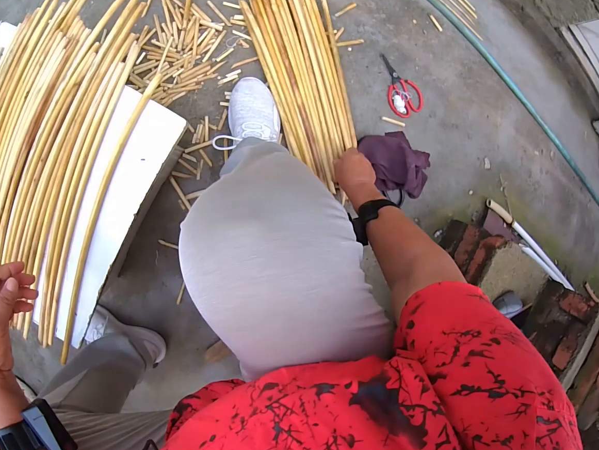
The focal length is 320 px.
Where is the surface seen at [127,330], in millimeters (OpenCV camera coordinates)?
(-366, 224, 580)

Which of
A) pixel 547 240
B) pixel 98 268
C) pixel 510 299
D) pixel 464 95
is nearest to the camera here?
pixel 98 268

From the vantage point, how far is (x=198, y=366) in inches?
27.20

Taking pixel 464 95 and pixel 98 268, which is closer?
pixel 98 268

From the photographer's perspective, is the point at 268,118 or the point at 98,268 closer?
the point at 98,268

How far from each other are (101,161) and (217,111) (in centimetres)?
29.4

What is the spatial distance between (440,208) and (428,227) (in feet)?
0.183

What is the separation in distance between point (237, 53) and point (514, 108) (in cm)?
79.3

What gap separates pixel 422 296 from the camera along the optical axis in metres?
0.272

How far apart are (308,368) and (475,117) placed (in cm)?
79.7

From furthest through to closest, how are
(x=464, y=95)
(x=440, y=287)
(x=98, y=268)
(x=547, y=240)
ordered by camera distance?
(x=547, y=240) > (x=464, y=95) > (x=98, y=268) > (x=440, y=287)

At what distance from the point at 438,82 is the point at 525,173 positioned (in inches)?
16.29

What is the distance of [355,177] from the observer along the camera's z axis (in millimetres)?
527

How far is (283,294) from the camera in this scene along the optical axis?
0.179m

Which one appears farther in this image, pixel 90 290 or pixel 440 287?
pixel 90 290

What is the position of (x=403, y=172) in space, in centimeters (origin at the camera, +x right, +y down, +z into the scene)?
(21.8, -11.1, 63.8)

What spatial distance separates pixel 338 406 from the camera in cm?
17.0

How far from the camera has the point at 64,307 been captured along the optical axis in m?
0.374

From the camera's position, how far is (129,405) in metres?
0.669

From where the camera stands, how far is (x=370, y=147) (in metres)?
0.663

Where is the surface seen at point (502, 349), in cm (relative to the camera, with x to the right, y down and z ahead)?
(13.3, 7.9, 16.4)

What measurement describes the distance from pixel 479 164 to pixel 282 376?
2.571ft

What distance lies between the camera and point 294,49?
22.55 inches
